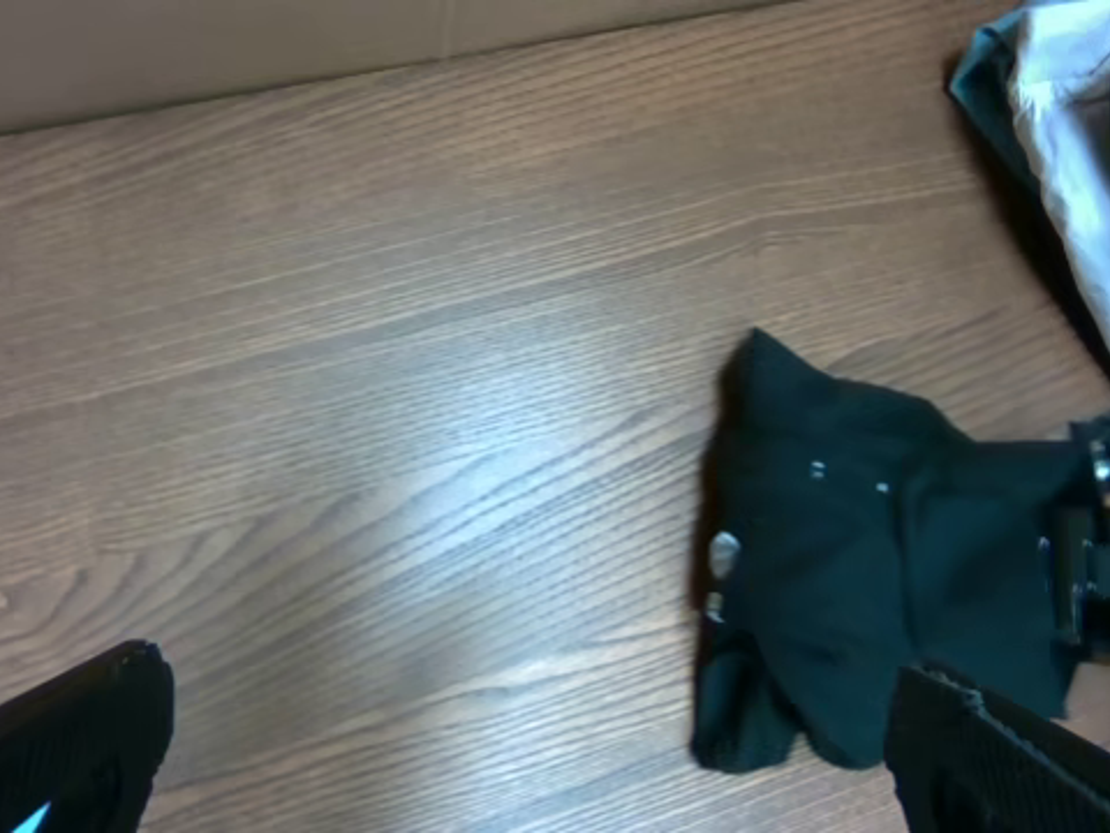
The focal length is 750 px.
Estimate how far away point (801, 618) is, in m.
0.390
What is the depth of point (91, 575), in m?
0.397
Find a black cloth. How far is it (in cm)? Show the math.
Position in the image: (879, 510)
Endpoints: (871, 764), (908, 396)
Size in pixels = sqrt((908 - 871)^2 + (764 - 396)^2) = 370 px
Real size: about 20.8 cm
Distance = focal length * real size / size in pixels = 750 * 20.8 / 370 = 42.2 cm
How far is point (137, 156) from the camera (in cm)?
44.3
